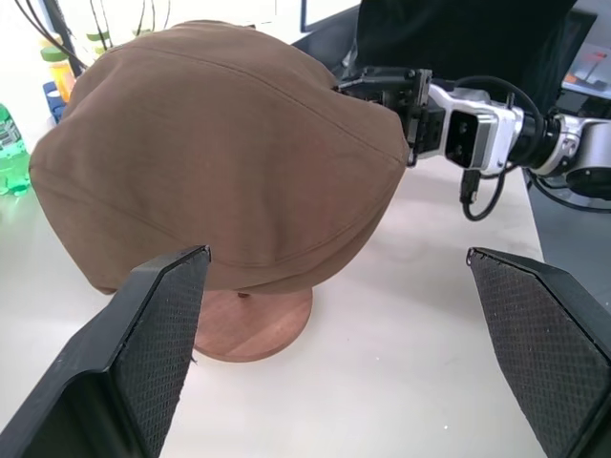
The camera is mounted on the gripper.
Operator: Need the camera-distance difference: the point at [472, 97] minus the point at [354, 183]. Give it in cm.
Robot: Approximately 11.0 cm
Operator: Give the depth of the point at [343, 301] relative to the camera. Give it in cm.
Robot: Approximately 39.2 cm
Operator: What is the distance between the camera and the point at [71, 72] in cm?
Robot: Approximately 59.5 cm
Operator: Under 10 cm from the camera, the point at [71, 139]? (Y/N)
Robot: N
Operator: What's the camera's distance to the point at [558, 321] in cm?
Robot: Approximately 6.9 cm
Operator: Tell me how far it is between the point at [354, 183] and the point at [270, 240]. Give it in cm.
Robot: Approximately 5.9 cm
